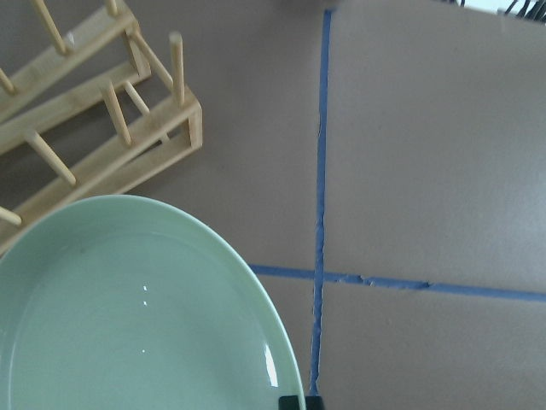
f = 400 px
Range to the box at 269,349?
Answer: I can't find the box in this picture.
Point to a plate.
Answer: 129,308
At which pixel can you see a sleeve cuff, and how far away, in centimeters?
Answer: I can't tell, because I don't see any sleeve cuff.
